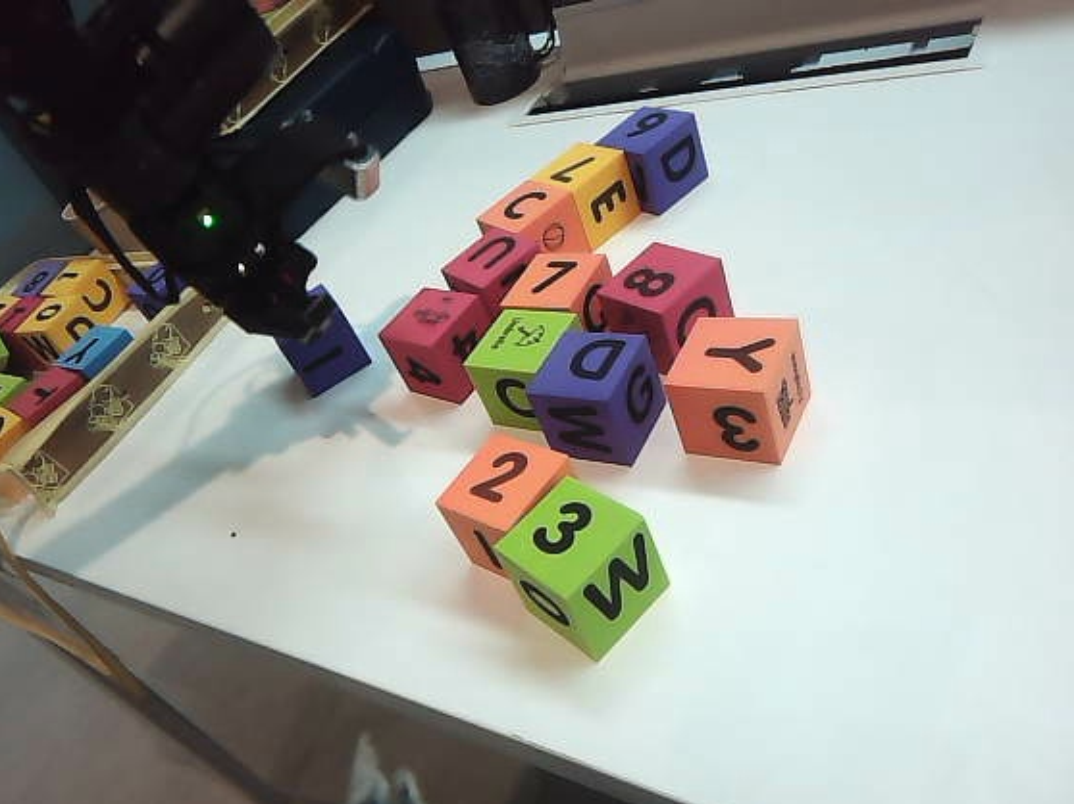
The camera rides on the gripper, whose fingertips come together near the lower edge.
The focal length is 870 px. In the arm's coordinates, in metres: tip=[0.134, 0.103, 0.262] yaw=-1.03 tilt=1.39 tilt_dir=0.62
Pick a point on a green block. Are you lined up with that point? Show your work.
Green block: pixel (584, 566)
Spot straight below the gripper: below the image
Error right in the image ≈ -0.023 m
Error up in the image ≈ 0.197 m
Image right, in the arm's axes = (cos(yaw), sin(yaw)) = (cos(-1.03), sin(-1.03)) = (0.515, -0.857)
Image up, in the arm's axes = (-sin(yaw), cos(yaw)) = (0.857, 0.515)
Move = error right * image right + error up * image up = -0.023 * (0.515, -0.857) + 0.197 * (0.857, 0.515) = (0.157, 0.121) m
New position = tip + move = (0.134, 0.103) + (0.157, 0.121) = (0.291, 0.224) m
Length of the move = sqrt(0.157^2 + 0.121^2) = 0.198 m
Lined up (within 0.02 m)? 0.198 >= 0.02, so no
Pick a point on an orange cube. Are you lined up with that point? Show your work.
Orange cube: pixel (738, 379)
Spot straight below the gripper: below the image
Error right in the image ≈ 0.059 m
Error up in the image ≈ 0.284 m
Image right, in the arm's axes = (cos(yaw), sin(yaw)) = (cos(-1.03), sin(-1.03)) = (0.515, -0.857)
Image up, in the arm's axes = (-sin(yaw), cos(yaw)) = (0.857, 0.515)
Move = error right * image right + error up * image up = 0.059 * (0.515, -0.857) + 0.284 * (0.857, 0.515) = (0.274, 0.096) m
New position = tip + move = (0.134, 0.103) + (0.274, 0.096) = (0.408, 0.199) m
Length of the move = sqrt(0.274^2 + 0.096^2) = 0.290 m
Lined up (within 0.02 m)? 0.290 >= 0.02, so no
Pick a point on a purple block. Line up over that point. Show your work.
Purple block: pixel (597, 393)
Spot straight below the gripper: below the image
Error right in the image ≈ -0.007 m
Error up in the image ≈ 0.305 m
Image right, in the arm's axes = (cos(yaw), sin(yaw)) = (cos(-1.03), sin(-1.03)) = (0.515, -0.857)
Image up, in the arm's axes = (-sin(yaw), cos(yaw)) = (0.857, 0.515)
Move = error right * image right + error up * image up = -0.007 * (0.515, -0.857) + 0.305 * (0.857, 0.515) = (0.258, 0.163) m
New position = tip + move = (0.134, 0.103) + (0.258, 0.163) = (0.392, 0.266) m
Length of the move = sqrt(0.258^2 + 0.163^2) = 0.305 m
Already lined up (within 0.02 m)? 0.305 >= 0.02, so no
